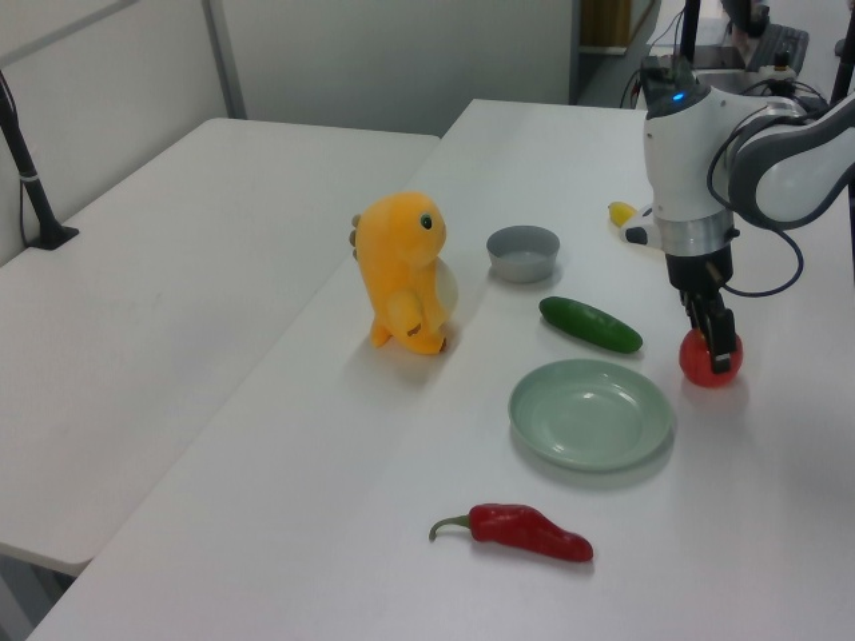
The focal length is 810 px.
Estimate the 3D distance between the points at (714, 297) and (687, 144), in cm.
20.1
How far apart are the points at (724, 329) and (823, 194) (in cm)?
21.8
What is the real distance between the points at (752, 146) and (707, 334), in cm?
26.6
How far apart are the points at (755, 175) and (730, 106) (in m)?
0.111
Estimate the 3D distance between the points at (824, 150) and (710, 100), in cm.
13.7
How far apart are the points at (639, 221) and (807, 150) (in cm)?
23.6
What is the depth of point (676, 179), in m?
0.894
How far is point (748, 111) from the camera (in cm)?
86.7
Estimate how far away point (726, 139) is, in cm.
88.4
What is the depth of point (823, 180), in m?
0.785
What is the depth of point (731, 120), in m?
0.874
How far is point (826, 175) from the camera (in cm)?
78.3
